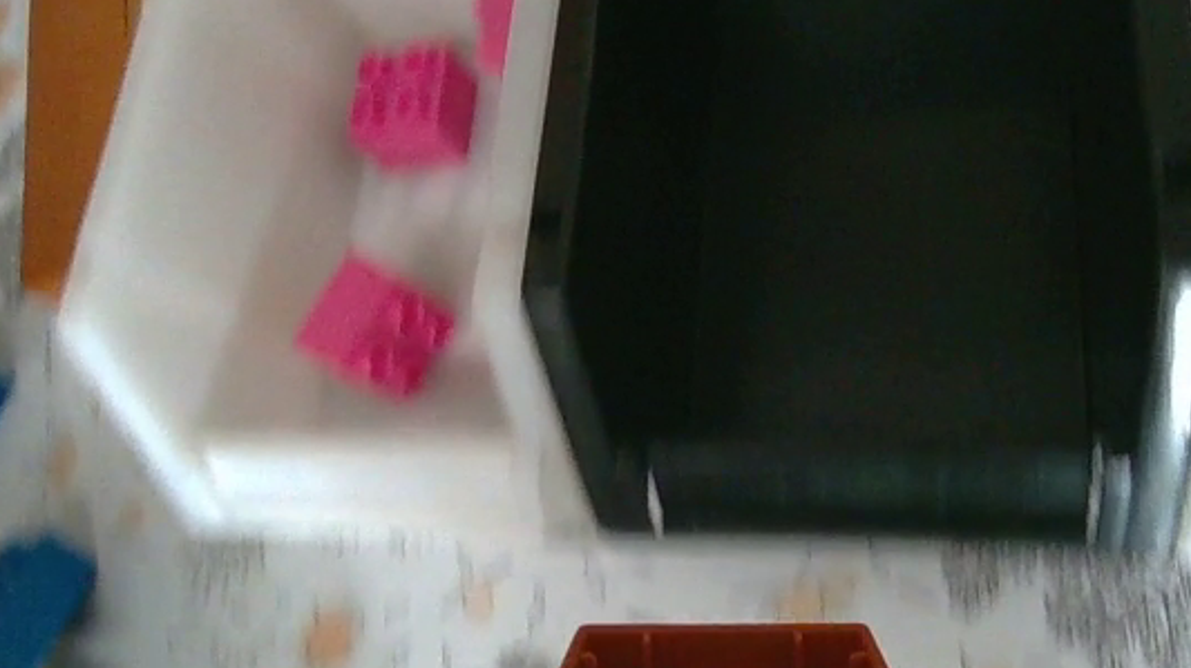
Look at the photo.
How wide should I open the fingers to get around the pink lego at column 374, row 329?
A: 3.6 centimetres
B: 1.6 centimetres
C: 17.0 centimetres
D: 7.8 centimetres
A
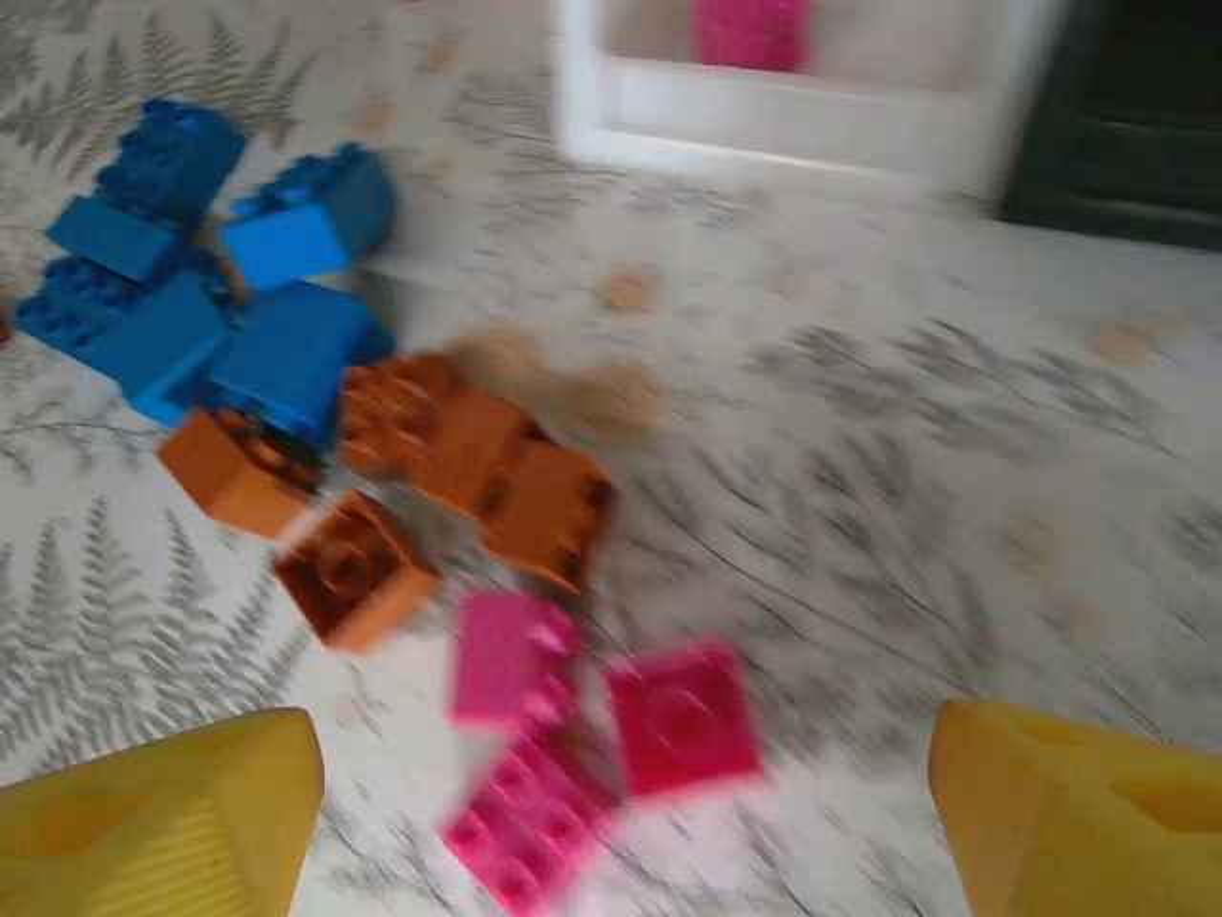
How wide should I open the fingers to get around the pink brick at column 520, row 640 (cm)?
2.8 centimetres
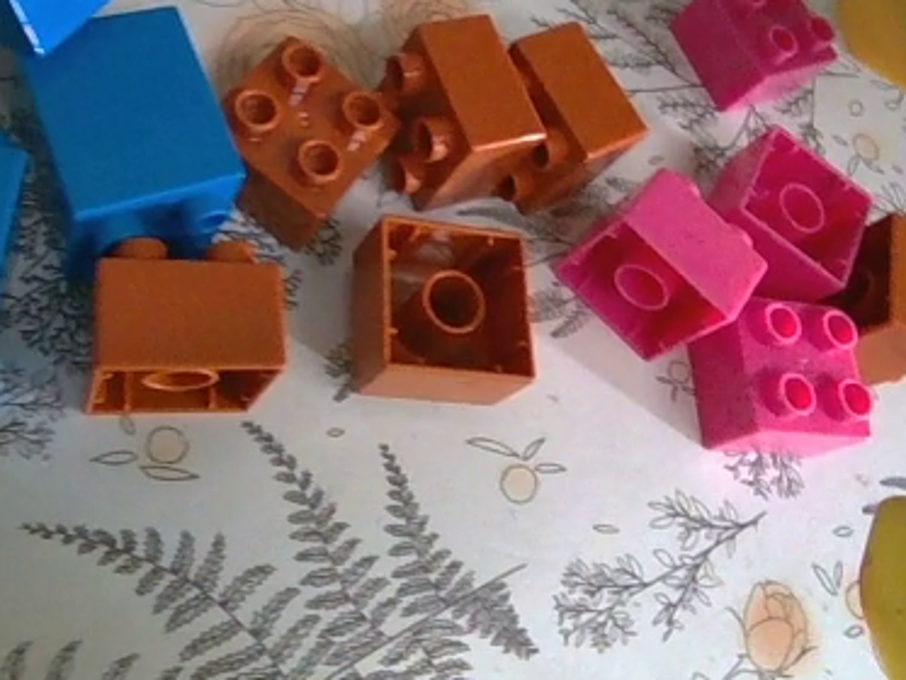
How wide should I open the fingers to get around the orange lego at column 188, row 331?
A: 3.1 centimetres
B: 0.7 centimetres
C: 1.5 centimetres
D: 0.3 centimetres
A
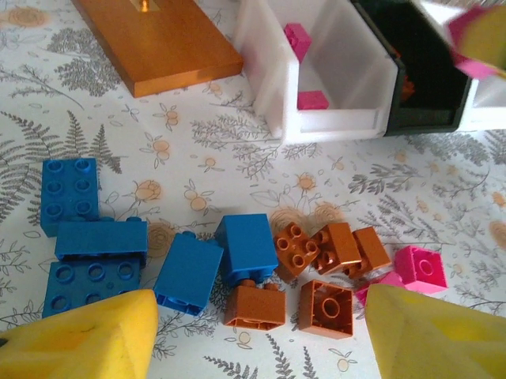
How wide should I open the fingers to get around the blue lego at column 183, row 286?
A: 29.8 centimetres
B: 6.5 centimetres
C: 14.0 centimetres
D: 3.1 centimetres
D
